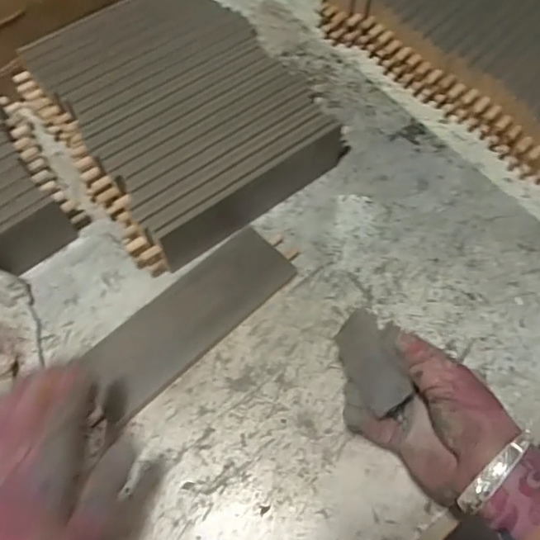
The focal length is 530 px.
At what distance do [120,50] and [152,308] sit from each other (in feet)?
0.875

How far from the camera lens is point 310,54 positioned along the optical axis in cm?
61.9

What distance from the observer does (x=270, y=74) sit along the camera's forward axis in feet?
1.712

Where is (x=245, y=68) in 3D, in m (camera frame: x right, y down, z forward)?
(-0.024, -0.200, 0.525)

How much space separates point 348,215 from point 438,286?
0.110 m

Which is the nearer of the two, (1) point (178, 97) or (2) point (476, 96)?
(1) point (178, 97)

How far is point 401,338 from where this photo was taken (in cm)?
35.7

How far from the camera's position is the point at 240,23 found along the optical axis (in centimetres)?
54.8

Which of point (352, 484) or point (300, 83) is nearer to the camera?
point (352, 484)

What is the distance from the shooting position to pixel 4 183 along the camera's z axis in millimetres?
462

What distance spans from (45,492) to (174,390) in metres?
0.161

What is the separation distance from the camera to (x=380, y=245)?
0.508 metres

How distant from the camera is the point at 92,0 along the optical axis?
0.535 m

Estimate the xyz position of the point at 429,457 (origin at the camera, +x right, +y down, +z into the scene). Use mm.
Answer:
(108, 126, 356)

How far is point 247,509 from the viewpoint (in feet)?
1.320

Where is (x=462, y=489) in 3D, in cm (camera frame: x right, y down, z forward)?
(11.8, 13.4, 32.2)

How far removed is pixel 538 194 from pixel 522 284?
125 millimetres

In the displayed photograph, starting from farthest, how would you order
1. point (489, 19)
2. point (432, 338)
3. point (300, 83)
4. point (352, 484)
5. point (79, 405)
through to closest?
point (489, 19), point (300, 83), point (432, 338), point (352, 484), point (79, 405)

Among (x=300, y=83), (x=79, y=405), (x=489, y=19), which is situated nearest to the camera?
(x=79, y=405)

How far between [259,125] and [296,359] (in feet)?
0.714

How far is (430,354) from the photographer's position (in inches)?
13.77

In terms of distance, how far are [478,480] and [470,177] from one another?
32.8cm

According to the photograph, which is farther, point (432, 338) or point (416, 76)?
point (416, 76)
